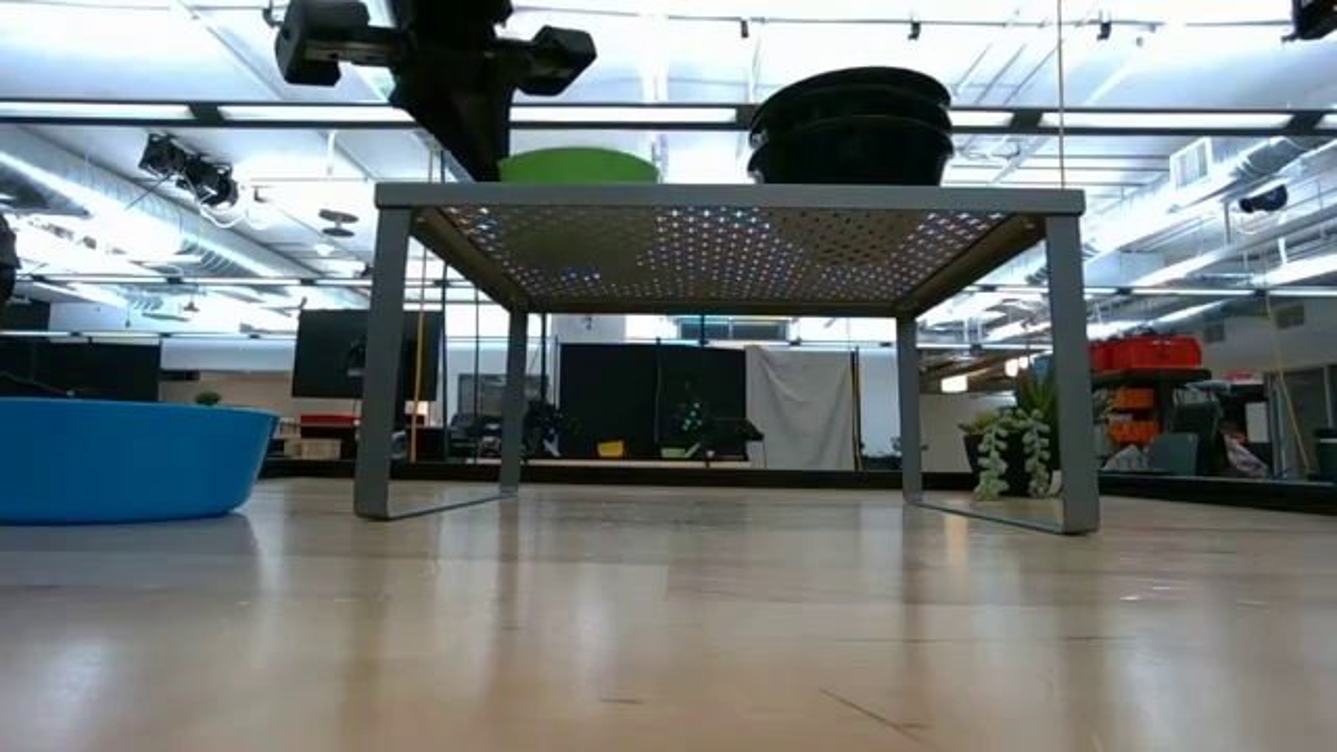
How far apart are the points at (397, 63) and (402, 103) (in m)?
0.027
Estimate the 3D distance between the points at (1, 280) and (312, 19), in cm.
27.1
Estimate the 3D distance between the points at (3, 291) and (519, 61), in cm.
34.1
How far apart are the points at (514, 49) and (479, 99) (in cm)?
4.5
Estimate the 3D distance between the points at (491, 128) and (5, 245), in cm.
30.0
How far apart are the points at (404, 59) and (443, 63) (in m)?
0.025
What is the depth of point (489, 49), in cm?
41.5
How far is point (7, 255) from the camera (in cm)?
40.7
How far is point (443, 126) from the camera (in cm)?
40.2
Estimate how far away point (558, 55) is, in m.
0.449
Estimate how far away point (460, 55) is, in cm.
37.4
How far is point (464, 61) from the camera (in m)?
0.377
